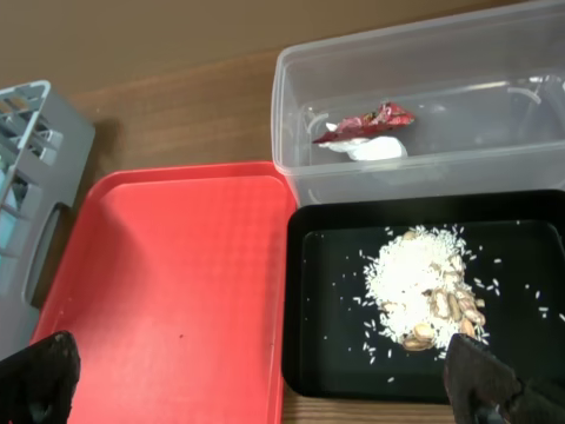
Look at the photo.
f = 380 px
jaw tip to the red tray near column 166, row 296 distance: 14.3 inches
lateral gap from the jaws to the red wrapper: right: 6.1 inches
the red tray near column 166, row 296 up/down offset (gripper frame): down: 7.8 inches
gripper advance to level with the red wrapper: 15.6 inches
